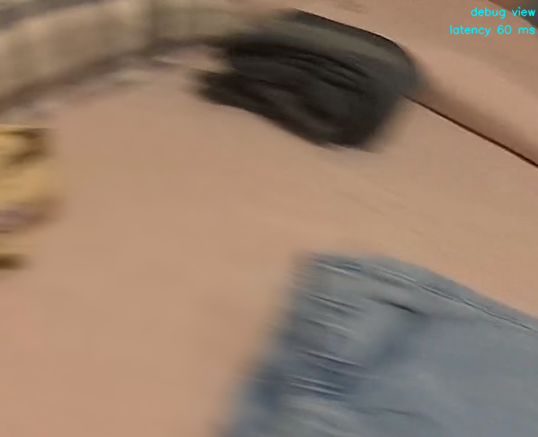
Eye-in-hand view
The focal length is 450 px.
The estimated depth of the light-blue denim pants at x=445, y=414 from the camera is 0.22 meters.
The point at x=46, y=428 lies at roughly 0.19 meters from the camera.
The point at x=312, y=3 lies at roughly 0.63 meters from the camera.
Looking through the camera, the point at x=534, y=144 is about 0.50 meters away.
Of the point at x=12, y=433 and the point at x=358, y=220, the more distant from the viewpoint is the point at x=358, y=220.
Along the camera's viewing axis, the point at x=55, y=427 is 0.19 meters out.
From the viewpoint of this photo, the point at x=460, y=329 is 0.28 meters away.
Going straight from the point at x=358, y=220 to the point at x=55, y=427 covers 0.26 meters.
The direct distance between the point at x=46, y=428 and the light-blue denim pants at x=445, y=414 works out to 0.22 meters.
